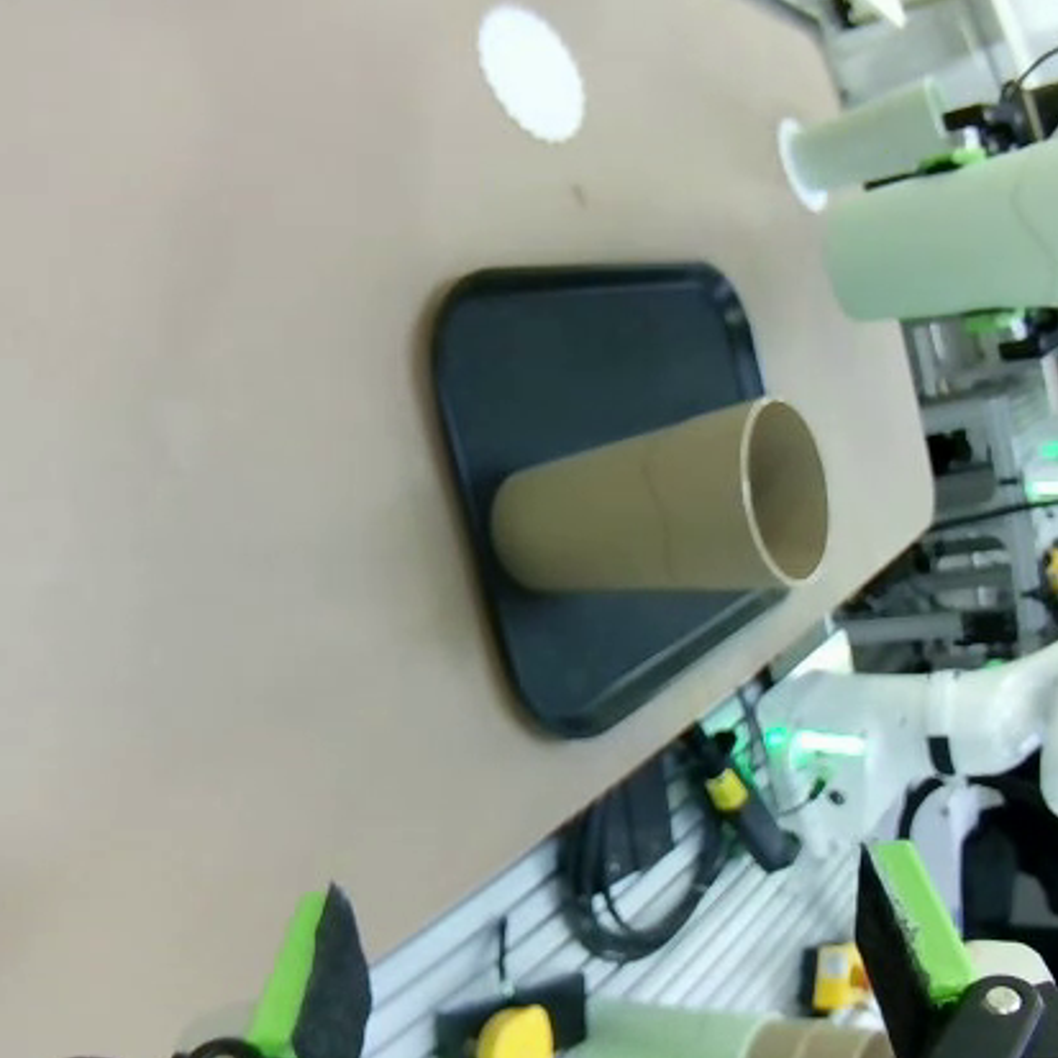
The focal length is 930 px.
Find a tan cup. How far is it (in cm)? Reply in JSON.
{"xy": [705, 503], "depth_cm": 38.6}
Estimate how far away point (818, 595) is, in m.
0.779
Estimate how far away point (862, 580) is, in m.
0.845
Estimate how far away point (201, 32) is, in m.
0.373
